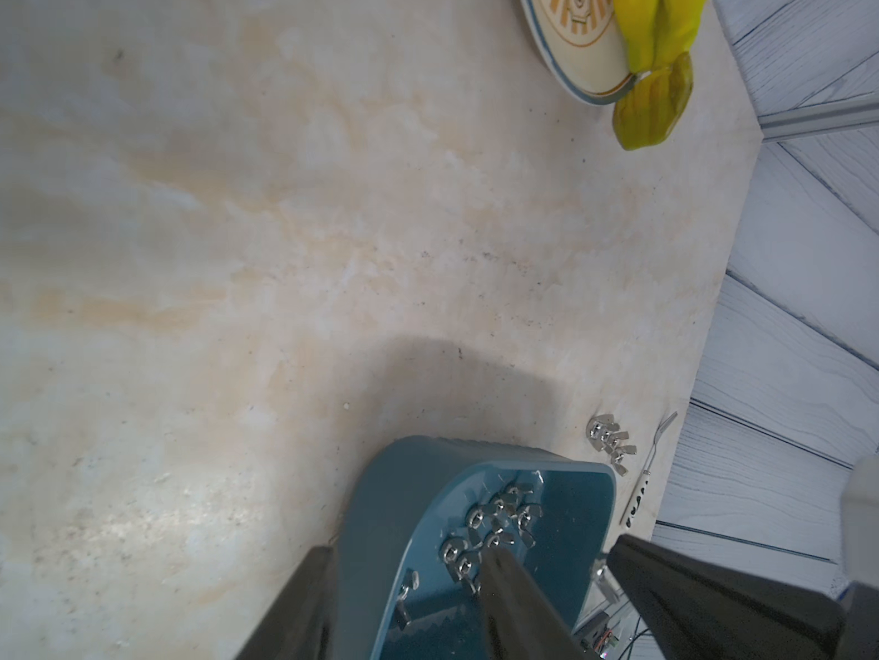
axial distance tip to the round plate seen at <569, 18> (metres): 0.242
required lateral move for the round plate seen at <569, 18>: right
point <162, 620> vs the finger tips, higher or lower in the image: lower
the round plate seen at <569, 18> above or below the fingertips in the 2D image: above
